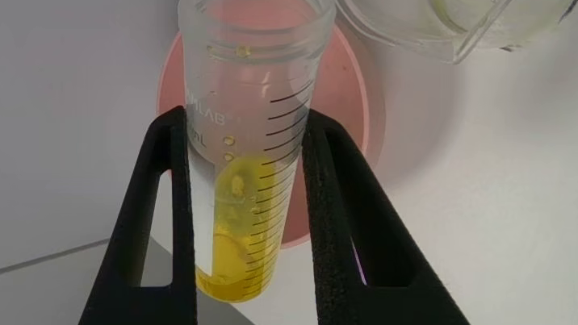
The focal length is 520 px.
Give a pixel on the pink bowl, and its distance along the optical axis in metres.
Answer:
(347, 93), 0.325 metres

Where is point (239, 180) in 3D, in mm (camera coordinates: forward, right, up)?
(124, -12, -4)

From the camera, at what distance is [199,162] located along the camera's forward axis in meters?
0.124

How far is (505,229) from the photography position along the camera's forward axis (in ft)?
1.022

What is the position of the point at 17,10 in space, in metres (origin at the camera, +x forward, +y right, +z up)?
(0.293, -0.166, 0.093)

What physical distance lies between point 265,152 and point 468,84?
22.2 cm

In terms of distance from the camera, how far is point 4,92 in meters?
0.308

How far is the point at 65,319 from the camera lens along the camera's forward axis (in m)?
0.457

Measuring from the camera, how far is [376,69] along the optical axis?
34.0 centimetres

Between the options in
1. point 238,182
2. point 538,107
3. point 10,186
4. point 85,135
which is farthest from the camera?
point 85,135

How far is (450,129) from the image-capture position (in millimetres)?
321

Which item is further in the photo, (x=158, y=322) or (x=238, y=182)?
(x=238, y=182)

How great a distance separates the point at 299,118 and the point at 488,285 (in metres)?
0.243

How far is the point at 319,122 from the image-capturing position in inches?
4.97

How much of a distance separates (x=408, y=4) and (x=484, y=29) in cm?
12.6

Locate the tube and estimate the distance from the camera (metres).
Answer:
[251,181], 0.124 metres

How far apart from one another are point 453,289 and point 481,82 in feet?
0.403

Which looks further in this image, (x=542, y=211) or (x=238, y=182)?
(x=542, y=211)

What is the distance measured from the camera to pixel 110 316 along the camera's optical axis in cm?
7.3
